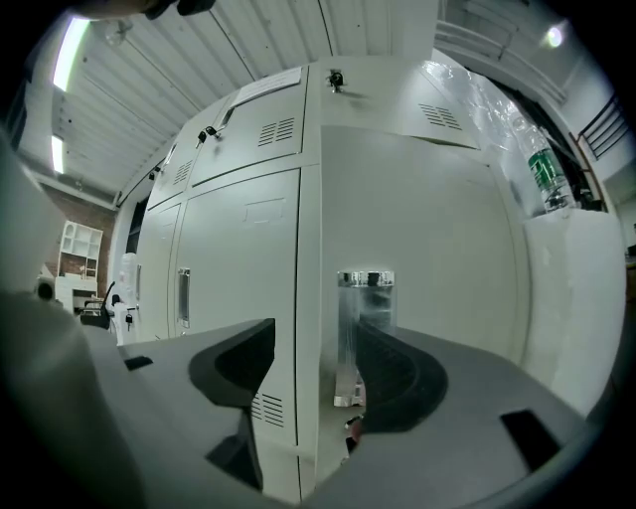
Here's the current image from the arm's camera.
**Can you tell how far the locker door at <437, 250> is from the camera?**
Around 13.9 centimetres.

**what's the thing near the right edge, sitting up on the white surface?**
it's a clear plastic bottle with a green label.

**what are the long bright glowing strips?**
ceiling lights

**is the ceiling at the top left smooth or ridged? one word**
ridged

